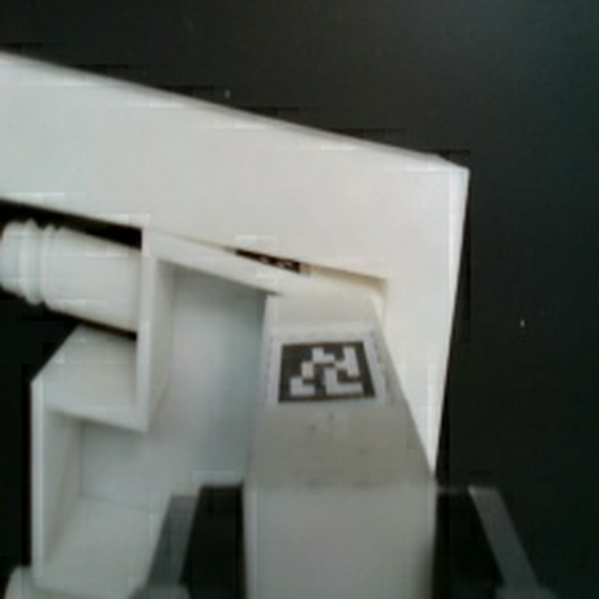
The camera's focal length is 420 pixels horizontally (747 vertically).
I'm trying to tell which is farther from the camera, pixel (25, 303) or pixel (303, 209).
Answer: pixel (25, 303)
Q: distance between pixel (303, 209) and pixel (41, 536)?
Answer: about 105 millimetres
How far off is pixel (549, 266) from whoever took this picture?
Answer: about 156 millimetres
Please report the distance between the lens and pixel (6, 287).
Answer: about 138 millimetres
